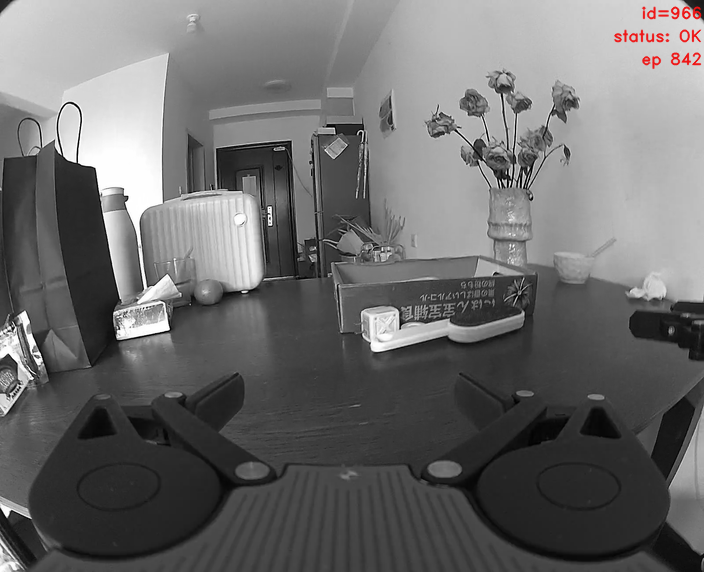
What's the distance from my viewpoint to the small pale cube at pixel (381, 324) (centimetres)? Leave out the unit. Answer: 41.8
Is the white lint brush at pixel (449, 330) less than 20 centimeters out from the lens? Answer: No.
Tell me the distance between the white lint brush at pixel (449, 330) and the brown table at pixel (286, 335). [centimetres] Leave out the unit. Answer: 22.8
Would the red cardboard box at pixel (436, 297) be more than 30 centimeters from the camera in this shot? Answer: Yes.
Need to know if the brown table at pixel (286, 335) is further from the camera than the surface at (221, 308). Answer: No.
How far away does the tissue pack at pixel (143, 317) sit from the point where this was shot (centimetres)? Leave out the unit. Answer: 46.6
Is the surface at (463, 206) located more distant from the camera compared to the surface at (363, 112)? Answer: No.
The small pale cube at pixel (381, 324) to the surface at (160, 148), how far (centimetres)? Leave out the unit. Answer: 291.4
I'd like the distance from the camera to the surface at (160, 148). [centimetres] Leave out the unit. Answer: 235.5
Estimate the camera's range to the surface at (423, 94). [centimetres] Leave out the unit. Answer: 169.3
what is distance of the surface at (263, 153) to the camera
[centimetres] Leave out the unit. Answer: 454.9
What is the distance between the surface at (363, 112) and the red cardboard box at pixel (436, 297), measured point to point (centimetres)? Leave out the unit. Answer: 329.8
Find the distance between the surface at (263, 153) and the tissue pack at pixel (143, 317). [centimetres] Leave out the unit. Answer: 472.7
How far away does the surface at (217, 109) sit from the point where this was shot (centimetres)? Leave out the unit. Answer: 397.9
